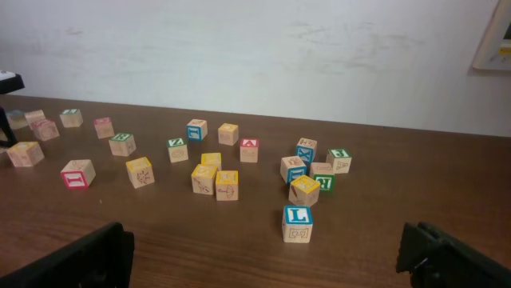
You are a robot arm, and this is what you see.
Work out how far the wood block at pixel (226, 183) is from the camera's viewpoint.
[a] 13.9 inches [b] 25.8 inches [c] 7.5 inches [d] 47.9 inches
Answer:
[a]
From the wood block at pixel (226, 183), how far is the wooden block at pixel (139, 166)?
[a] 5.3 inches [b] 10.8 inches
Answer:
[a]
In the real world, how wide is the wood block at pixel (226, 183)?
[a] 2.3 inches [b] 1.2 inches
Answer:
[b]
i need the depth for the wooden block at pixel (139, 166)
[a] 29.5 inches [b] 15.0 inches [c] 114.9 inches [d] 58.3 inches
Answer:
[b]
